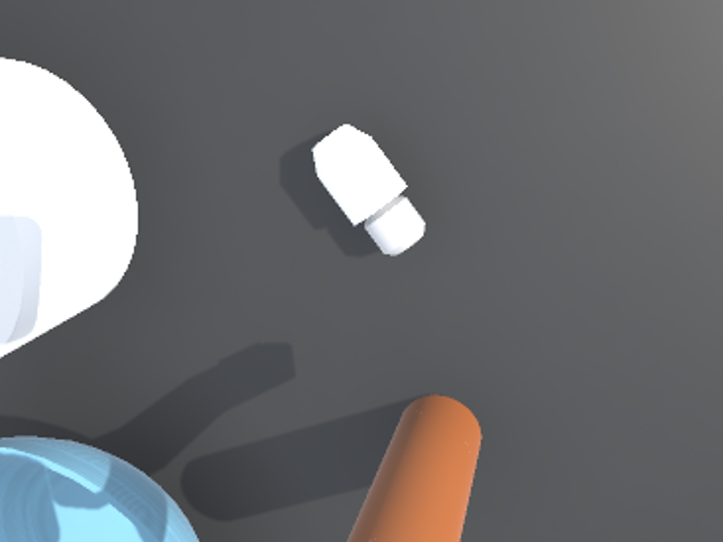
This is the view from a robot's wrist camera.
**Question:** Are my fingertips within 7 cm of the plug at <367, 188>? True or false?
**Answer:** false

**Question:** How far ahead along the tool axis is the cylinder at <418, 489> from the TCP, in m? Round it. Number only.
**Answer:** 0.06

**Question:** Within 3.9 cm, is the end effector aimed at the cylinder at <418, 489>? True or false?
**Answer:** false

